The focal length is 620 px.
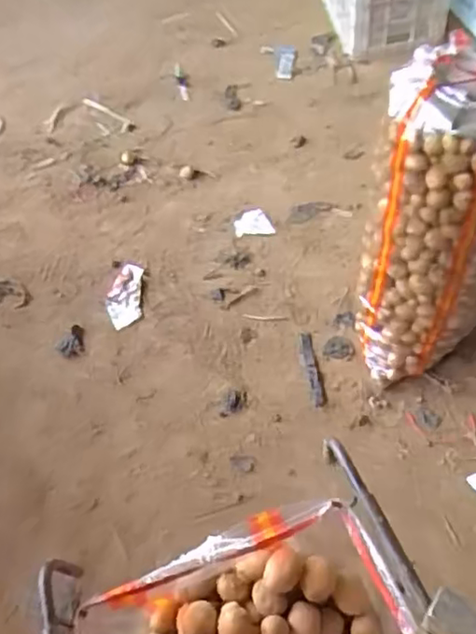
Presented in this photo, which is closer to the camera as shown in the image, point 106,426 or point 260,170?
point 106,426

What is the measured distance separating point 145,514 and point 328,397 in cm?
49.9

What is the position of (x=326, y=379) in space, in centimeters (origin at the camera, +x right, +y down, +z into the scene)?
(21.6, 15.2, 149.2)

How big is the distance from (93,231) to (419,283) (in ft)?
3.69

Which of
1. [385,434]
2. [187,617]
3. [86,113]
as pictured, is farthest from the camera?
[86,113]

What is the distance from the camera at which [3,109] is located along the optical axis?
2358mm

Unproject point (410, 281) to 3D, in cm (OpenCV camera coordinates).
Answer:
(34.5, -7.2, 122.3)

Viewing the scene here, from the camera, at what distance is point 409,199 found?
3.524 feet

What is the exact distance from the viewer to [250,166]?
6.865 feet

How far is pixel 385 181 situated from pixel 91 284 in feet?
3.15

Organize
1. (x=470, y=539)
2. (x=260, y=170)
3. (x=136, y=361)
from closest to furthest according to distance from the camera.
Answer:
(x=470, y=539) < (x=136, y=361) < (x=260, y=170)

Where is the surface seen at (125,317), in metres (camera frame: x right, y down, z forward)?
(-0.304, 0.002, 1.691)

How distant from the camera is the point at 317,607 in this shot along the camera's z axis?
27.59 inches

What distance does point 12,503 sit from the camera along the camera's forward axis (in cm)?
137.0

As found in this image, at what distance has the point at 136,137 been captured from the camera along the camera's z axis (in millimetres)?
2146

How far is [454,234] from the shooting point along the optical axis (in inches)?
42.45

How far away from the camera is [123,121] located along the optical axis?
226.4 centimetres

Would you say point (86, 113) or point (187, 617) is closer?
point (187, 617)

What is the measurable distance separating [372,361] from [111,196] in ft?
3.57

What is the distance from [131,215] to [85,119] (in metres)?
0.61

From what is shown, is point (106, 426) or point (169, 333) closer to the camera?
point (106, 426)

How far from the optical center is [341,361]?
1.50 metres

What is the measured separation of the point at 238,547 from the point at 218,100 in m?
1.84
